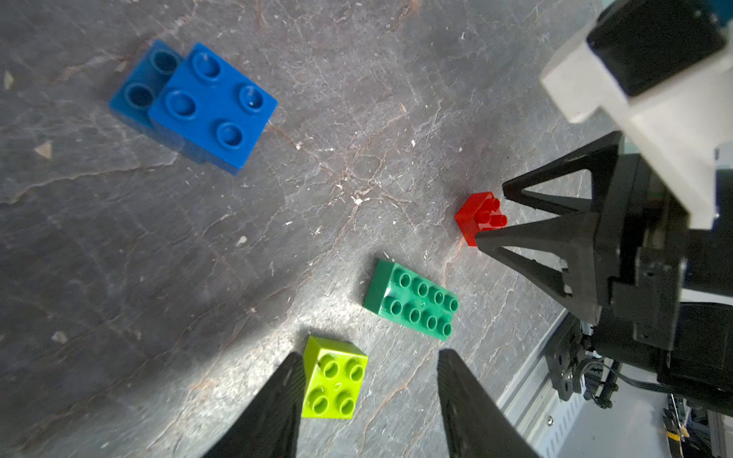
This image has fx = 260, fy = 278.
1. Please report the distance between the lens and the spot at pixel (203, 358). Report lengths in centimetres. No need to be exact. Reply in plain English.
The camera sees the spot at pixel (203, 358) at a depth of 12 centimetres.
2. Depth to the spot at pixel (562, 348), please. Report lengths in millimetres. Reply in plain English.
The spot at pixel (562, 348) has a depth from the camera of 293 millimetres.
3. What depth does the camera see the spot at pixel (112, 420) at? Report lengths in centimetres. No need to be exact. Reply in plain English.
The spot at pixel (112, 420) sits 11 centimetres from the camera.
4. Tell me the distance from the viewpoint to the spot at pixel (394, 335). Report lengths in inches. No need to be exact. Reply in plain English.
The range from the camera to the spot at pixel (394, 335) is 7 inches.
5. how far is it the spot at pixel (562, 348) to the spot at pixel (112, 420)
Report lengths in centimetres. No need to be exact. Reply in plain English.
A string stretched from the spot at pixel (562, 348) to the spot at pixel (112, 420) would measure 38 centimetres.
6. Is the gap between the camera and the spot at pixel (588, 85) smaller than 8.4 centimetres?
No
